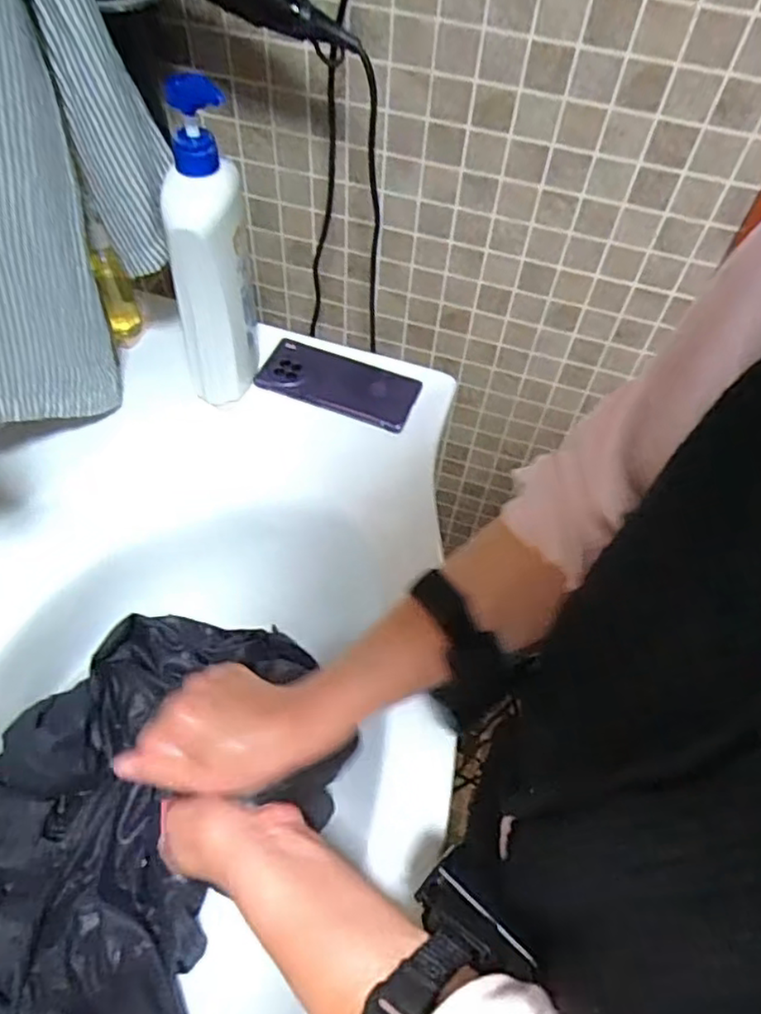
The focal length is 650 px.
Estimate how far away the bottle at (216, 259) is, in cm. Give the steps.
Edges: (180, 72), (229, 404)
Physical size across the line of sight ≈ 29.3 cm
Apparent size = √((229 − 180)² + (404 − 72)²) = 336 px
Depth = focal length × physical size / apparent size = 650 × 29.3 / 336 = 56.7 cm
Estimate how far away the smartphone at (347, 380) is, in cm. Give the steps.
Edges: (267, 360), (411, 408)
Physical size across the line of sight ≈ 16.1 cm
Apparent size = √((411 − 267)² + (408 − 360)²) = 152 px
Depth = focal length × physical size / apparent size = 650 × 16.1 / 152 = 68.8 cm
